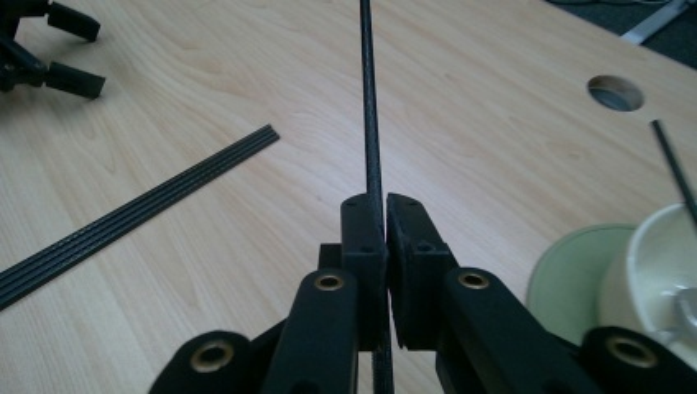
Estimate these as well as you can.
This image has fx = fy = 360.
Checking: how far is the cup at 658,253 from my camera right now (inches)? A rough figure will do.

8

Checking: how far is the spot at 658,151 from my camera right now (inches)? A rough figure will do.

12

I want the one farther from the camera, the spot at 199,155 or the spot at 651,276.

spot at 199,155

What's the front-to-back distance from the spot at 367,322 to the spot at 138,220, relative to the camera (inches)? A rough figure will do.

7

What distance separates the spot at 304,41 from the camera (inches)? A rough figure will do.

15

camera to the spot at 285,314 distance pls
In inches, please. A rough figure will do.

9

